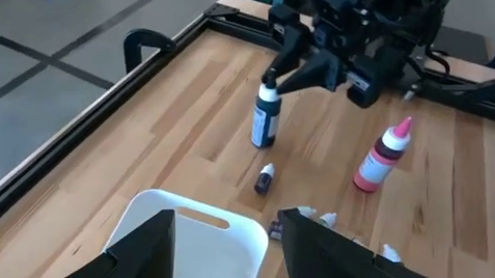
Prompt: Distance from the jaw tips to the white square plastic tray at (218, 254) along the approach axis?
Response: 234 mm.

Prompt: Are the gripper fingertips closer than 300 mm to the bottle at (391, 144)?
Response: No.

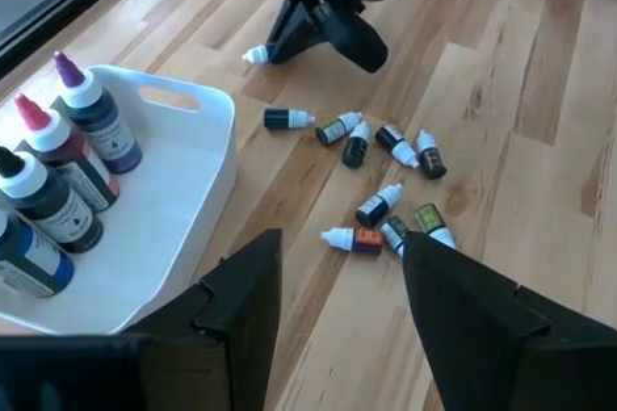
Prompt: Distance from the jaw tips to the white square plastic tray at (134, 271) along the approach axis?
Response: 189 mm.

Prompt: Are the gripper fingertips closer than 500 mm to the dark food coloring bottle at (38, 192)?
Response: Yes.

